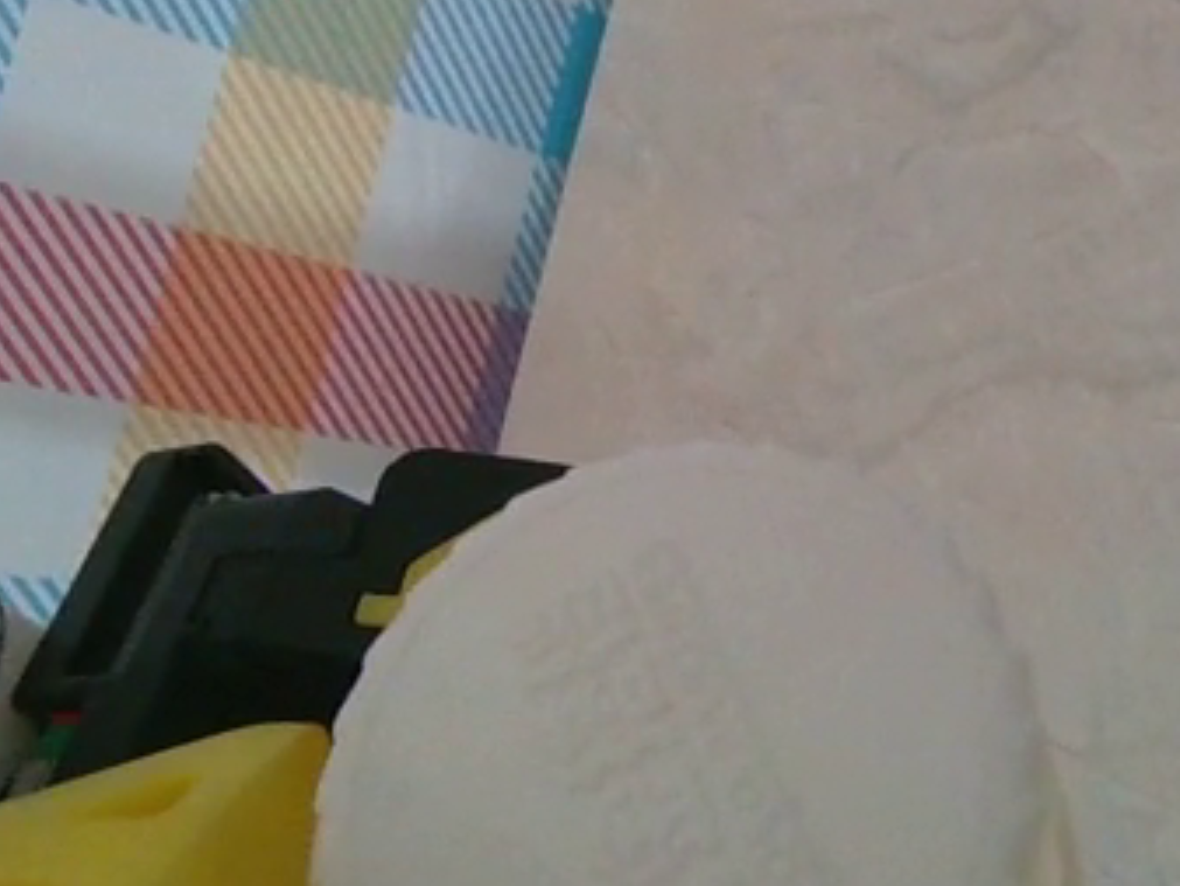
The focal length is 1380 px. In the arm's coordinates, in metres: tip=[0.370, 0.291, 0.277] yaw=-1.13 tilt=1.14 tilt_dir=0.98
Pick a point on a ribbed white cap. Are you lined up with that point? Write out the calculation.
Ribbed white cap: at (688, 775)
Where the gripper would land if it went straight down: (814, 793)
Offset right in the picture ~ 0.011 m (measured parallel to the ground, though from here the point appears left of the landing spot)
Offset up in the picture ~ -0.001 m
Picture right, in the arm's axes = (cos(yaw), sin(yaw)) = (cos(-1.13), sin(-1.13)) = (0.427, -0.904)
Picture up, in the arm's axes = (-sin(yaw), cos(yaw)) = (0.904, 0.427)
Move = offset right * picture right + offset up * picture up = 0.011 * (0.427, -0.904) + (-0.001) * (0.904, 0.427) = (0.004, -0.010) m
New position = tip + move = (0.370, 0.291) + (0.004, -0.010) = (0.374, 0.281) m
Distance to move = sqrt(0.004**2 + (-0.010)**2) = 0.011 m
Lined up (within 0.02 m)? 0.011 < 0.02, so yes
